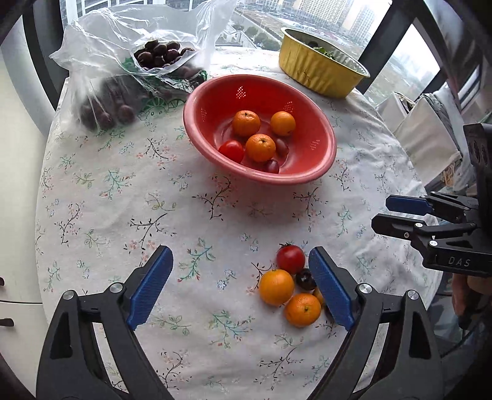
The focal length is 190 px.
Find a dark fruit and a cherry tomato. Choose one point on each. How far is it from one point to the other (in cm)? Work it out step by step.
Dark fruit: pixel (306, 278), depth ≈ 17.8 cm
Cherry tomato: pixel (231, 151), depth ≈ 21.6 cm
Gap in the image plane ≈ 16.0 cm
Depth gap = 21.6 - 17.8 = 3.8 cm
Distance = √(gap in the image plane² + depth gap²) = √(16.0² + 3.8²) = 16.4 cm
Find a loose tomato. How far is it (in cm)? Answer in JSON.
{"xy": [291, 258], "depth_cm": 18.1}
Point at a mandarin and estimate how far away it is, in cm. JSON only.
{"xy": [303, 309], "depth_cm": 15.7}
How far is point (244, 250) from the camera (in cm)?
20.0
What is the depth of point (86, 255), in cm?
15.7
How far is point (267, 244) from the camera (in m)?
0.208
